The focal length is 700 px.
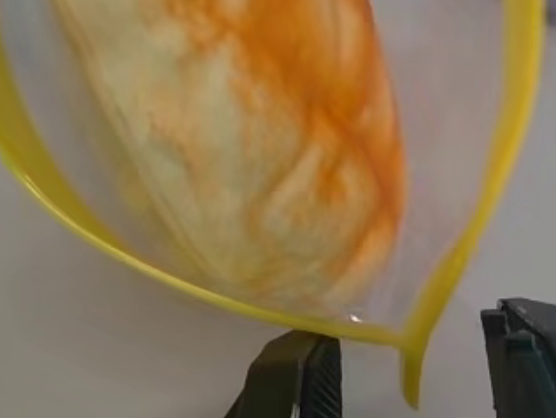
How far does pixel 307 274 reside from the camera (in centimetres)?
10.2

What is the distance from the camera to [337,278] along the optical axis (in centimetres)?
10.1

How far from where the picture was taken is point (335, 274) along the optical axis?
10.1 centimetres

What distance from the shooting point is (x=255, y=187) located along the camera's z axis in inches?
3.77

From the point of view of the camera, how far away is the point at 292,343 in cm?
8.6

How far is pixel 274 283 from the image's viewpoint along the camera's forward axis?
4.03 inches
